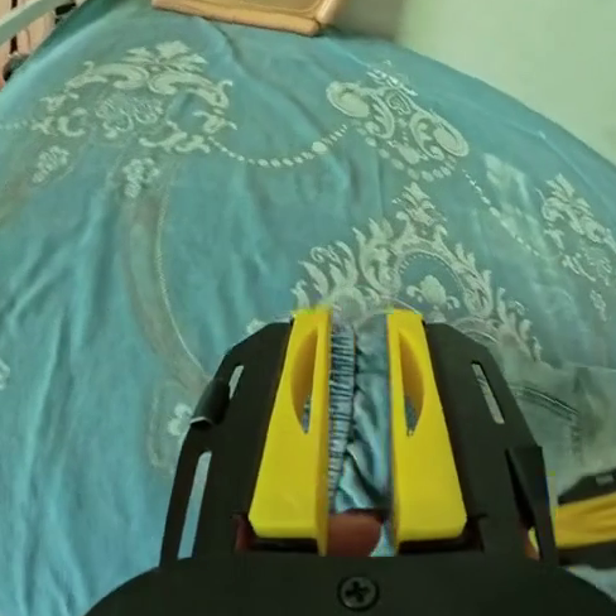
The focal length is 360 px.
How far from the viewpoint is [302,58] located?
2.170 feet

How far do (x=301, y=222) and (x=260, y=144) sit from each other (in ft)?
0.518

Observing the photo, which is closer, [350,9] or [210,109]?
[210,109]

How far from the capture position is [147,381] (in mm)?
332

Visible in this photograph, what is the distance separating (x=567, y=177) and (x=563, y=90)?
1.185 ft

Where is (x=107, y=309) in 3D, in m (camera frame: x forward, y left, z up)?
(0.354, 0.216, 0.000)

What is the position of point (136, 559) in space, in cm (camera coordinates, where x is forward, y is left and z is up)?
(25.1, 16.1, -21.9)

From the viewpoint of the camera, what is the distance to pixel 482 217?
56.9 cm

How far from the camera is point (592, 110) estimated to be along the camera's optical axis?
829mm

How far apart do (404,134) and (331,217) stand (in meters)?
0.292

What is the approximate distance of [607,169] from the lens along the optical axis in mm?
894

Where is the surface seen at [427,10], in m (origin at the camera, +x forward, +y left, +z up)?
(0.730, -0.288, 0.808)

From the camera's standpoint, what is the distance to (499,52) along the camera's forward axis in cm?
77.7

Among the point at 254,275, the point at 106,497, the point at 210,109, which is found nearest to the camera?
the point at 106,497

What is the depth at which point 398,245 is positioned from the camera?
489 millimetres

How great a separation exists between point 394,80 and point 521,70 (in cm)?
48.1

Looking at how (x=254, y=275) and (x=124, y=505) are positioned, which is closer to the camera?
(x=124, y=505)

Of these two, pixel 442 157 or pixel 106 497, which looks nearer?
pixel 106 497

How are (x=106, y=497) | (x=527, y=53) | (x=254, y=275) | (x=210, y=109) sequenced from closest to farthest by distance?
(x=106, y=497), (x=254, y=275), (x=210, y=109), (x=527, y=53)

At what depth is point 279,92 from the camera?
586 mm

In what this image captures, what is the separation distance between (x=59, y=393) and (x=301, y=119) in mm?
530

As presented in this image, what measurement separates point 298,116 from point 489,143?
1.469 ft

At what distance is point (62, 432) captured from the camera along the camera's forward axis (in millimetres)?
288
